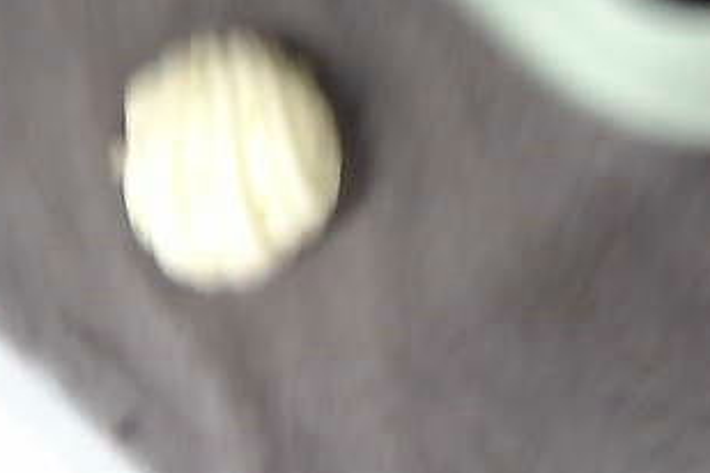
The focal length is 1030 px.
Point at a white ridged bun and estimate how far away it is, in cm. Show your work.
Location: (230, 161)
Endpoints: (122, 160), (341, 160)
Span in pixels = 341 - 122 = 219 px
Actual span ≈ 5.2 cm
Depth = focal length * actual span / span in pixels = 1030 * 5.2 / 219 = 24.5 cm
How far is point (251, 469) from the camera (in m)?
0.281
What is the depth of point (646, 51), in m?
0.197
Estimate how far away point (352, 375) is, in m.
0.272
